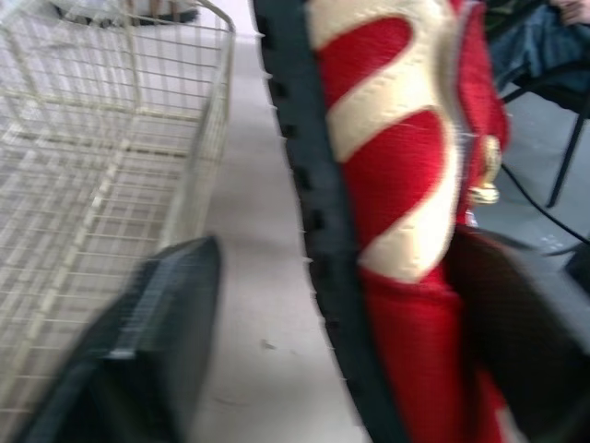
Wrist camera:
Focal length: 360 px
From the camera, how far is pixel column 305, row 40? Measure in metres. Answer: 0.078 m
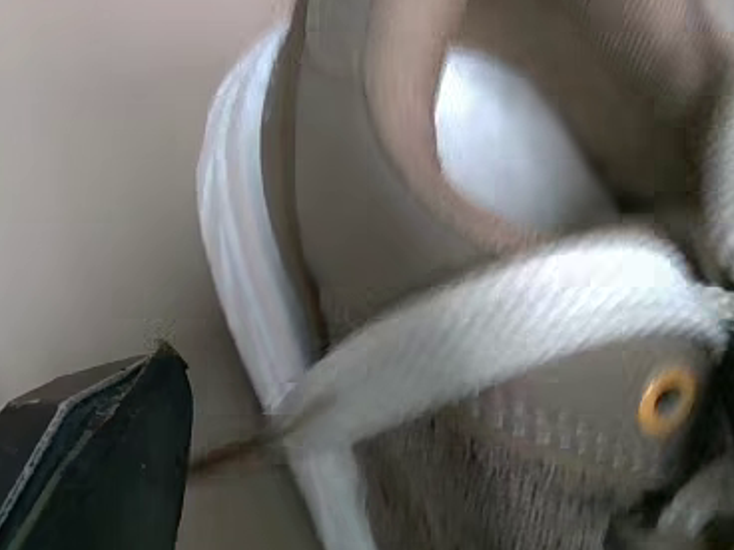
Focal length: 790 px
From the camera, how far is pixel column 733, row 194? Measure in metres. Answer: 0.091 m
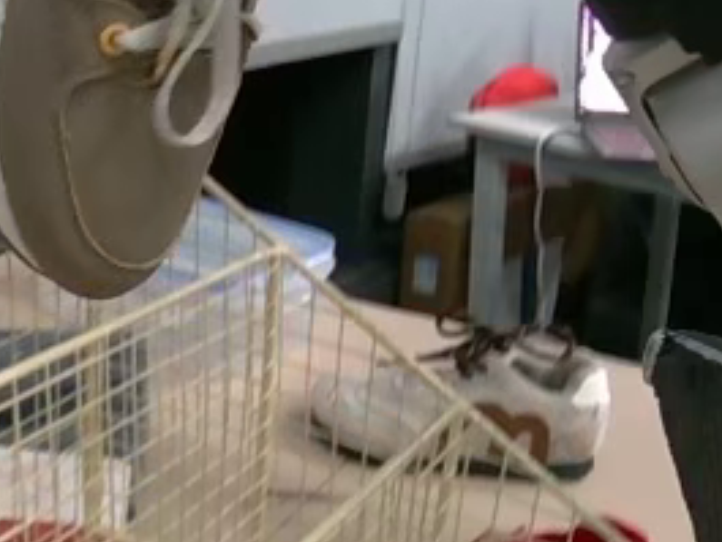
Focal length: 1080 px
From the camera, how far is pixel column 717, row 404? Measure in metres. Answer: 0.096 m
